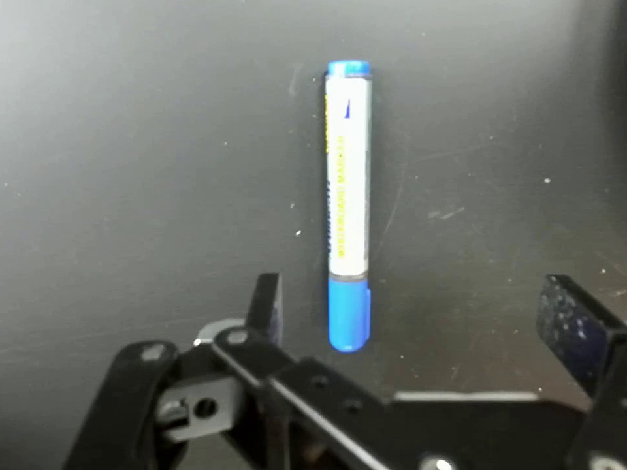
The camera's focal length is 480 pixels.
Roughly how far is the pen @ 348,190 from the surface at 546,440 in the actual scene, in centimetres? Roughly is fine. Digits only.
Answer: 13
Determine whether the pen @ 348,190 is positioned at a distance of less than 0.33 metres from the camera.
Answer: Yes
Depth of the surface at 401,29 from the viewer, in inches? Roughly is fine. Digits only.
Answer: 8
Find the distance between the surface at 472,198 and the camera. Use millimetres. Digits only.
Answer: 226
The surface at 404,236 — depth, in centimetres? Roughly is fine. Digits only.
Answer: 23
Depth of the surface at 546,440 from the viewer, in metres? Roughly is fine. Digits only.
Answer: 0.08
